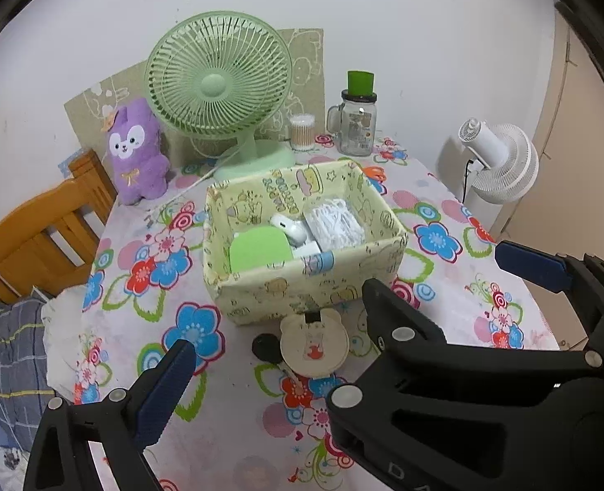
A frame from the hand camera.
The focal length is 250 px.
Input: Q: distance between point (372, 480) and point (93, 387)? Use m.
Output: About 0.363 metres.
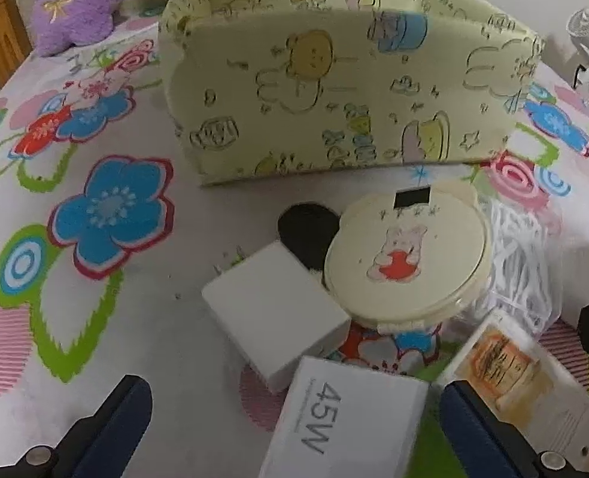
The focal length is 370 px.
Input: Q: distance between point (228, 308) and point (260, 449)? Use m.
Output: About 0.057 metres.
